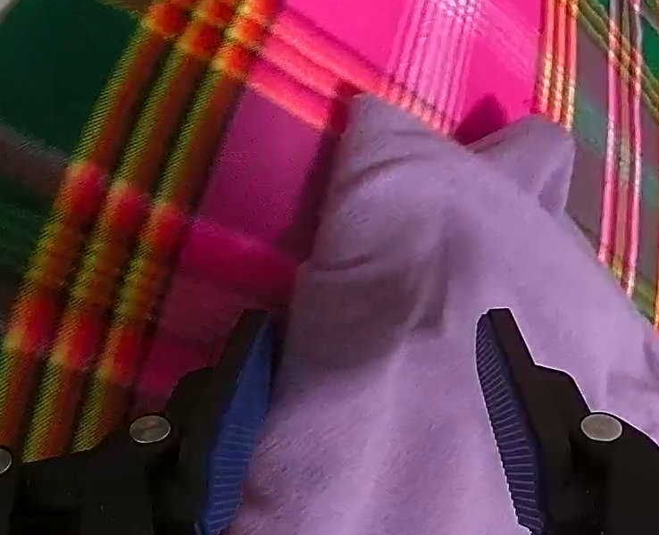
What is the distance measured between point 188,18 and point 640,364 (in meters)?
0.209

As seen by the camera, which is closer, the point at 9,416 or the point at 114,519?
the point at 114,519

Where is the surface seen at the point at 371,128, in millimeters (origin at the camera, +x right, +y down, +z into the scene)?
(10, -35, 137)

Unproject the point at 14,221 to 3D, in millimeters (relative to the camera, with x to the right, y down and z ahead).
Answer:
(-64, -7, 99)

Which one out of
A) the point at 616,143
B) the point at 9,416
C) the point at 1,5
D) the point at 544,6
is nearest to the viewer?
the point at 9,416

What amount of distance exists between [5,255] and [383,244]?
83 mm

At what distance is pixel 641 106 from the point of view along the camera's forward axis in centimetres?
27.4

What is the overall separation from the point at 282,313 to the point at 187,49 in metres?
0.068

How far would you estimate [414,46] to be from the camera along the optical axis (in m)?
0.164

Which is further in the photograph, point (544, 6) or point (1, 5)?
point (1, 5)

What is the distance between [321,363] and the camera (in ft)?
0.399

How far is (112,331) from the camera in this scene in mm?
111

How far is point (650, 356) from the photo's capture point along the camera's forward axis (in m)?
0.207

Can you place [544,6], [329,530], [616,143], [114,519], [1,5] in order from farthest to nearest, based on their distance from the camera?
[1,5], [616,143], [544,6], [329,530], [114,519]

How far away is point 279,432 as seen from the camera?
0.385 ft

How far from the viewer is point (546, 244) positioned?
6.04 inches

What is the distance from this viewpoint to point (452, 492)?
141 mm

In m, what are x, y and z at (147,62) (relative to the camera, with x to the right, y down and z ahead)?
(-0.042, -0.045, 0.115)

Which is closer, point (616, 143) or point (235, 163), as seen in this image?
point (235, 163)

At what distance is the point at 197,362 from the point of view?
0.122m

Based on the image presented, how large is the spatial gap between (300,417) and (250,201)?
0.052m

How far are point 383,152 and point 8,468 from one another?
108 millimetres

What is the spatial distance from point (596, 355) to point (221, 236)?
0.439 feet
